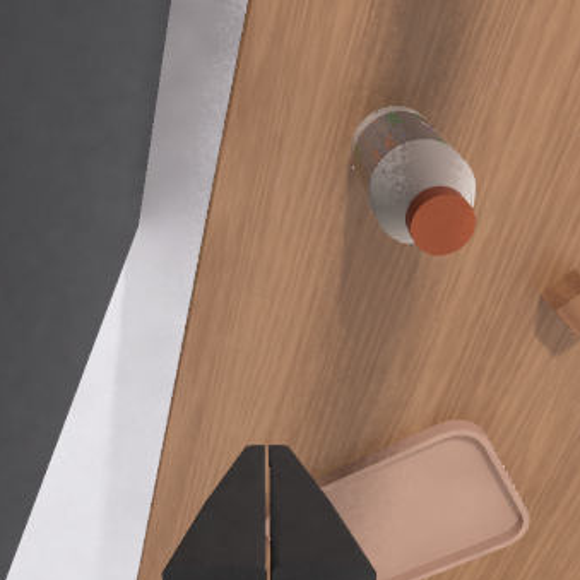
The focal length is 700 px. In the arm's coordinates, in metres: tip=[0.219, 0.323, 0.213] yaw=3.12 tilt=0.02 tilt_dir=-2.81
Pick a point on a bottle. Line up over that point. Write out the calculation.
Bottle: at (414, 180)
Going straight down, the gripper lands at: (255, 139)
Gap right in the image ≈ 0.076 m
Gap up in the image ≈ 0.007 m, ignoring height (the point only appears below the landing spot because of the viewpoint)
Image right, in the arm's axes = (cos(yaw), sin(yaw)) = (cos(3.12), sin(3.12)) = (-1.000, 0.022)
Image up, in the arm's axes = (-sin(yaw), cos(yaw)) = (-0.022, -1.000)
Move = gap right × image right + gap up × image up = 0.076 × (-1.000, 0.022) + 0.007 × (-0.022, -1.000) = (-0.076, -0.005) m
New position = tip + move = (0.219, 0.323) + (-0.076, -0.005) = (0.143, 0.318) m
Length of the move = √((-0.076)² + (-0.005)²) = 0.076 m
Lined up already (within 0.02 m)? 0.076 ≥ 0.02, so no
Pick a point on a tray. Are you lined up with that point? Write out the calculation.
Tray: at (426, 503)
Going straight down, the gripper lands at: (255, 139)
Gap right in the image ≈ 0.140 m
Gap up in the image ≈ -0.303 m
Image right, in the arm's axes = (cos(yaw), sin(yaw)) = (cos(3.12), sin(3.12)) = (-1.000, 0.022)
Image up, in the arm's axes = (-sin(yaw), cos(yaw)) = (-0.022, -1.000)
Move = gap right × image right + gap up × image up = 0.140 × (-1.000, 0.022) + (-0.303) × (-0.022, -1.000) = (-0.133, 0.306) m
New position = tip + move = (0.219, 0.323) + (-0.133, 0.306) = (0.086, 0.629) m
Length of the move = √((-0.133)² + 0.306²) = 0.334 m
Lined up (within 0.02 m)? 0.334 ≥ 0.02, so no
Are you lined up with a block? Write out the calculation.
Block: at (577, 301)
Going straight down, the gripper lands at: (255, 139)
Gap right in the image ≈ 0.211 m
Gap up in the image ≈ -0.102 m
Image right, in the arm's axes = (cos(yaw), sin(yaw)) = (cos(3.12), sin(3.12)) = (-1.000, 0.022)
Image up, in the arm's axes = (-sin(yaw), cos(yaw)) = (-0.022, -1.000)
Move = gap right × image right + gap up × image up = 0.211 × (-1.000, 0.022) + (-0.102) × (-0.022, -1.000) = (-0.209, 0.107) m
New position = tip + move = (0.219, 0.323) + (-0.209, 0.107) = (0.010, 0.430) m
Length of the move = √((-0.209)² + 0.107²) = 0.235 m
Lined up (within 0.02 m)? 0.235 ≥ 0.02, so no
